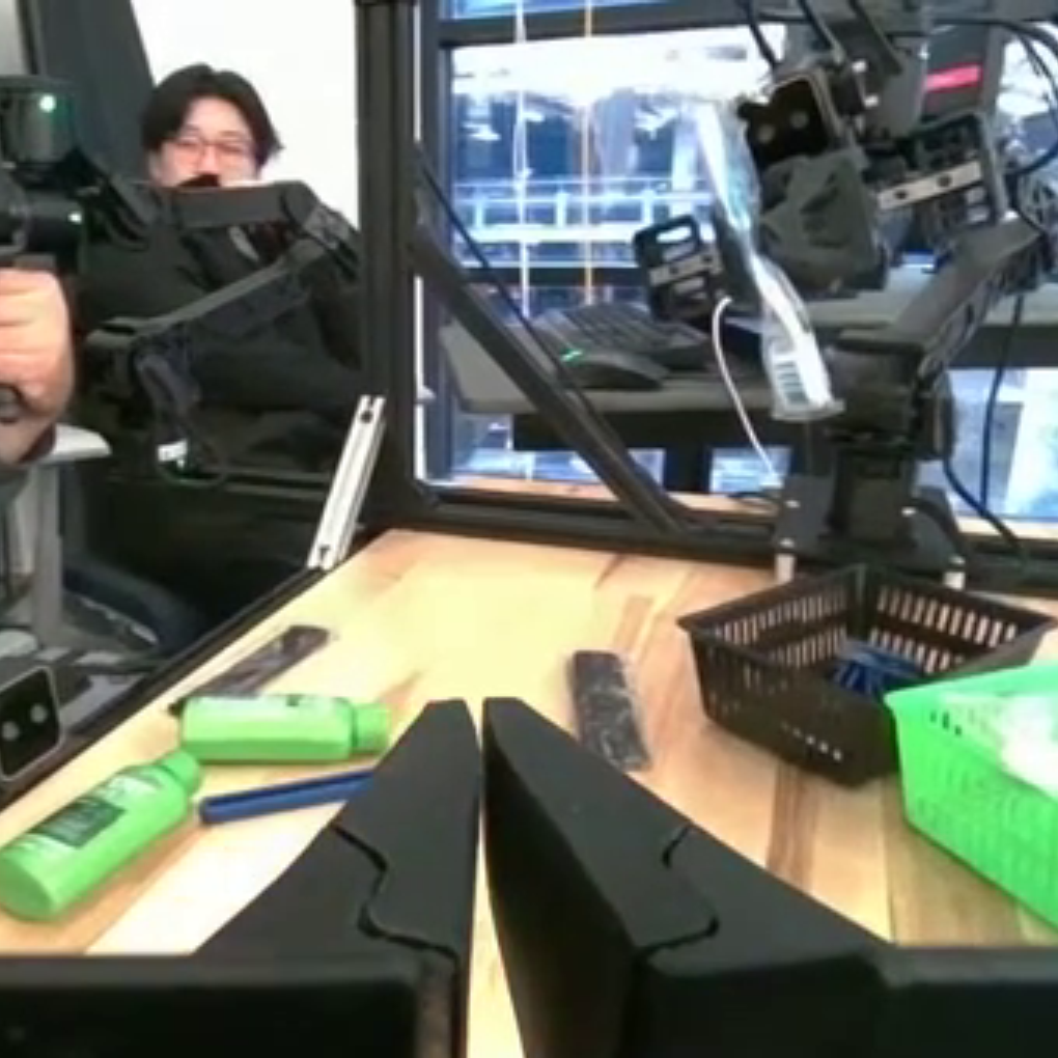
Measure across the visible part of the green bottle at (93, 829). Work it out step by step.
True size ~ 3.1 cm
Endpoints: (75, 802), (118, 866)
Apparent size = sqrt((118 - 75)**2 + (866 - 802)**2) = 77 px
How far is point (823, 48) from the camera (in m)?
0.526
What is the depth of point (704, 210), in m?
0.561
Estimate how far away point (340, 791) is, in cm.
44.9
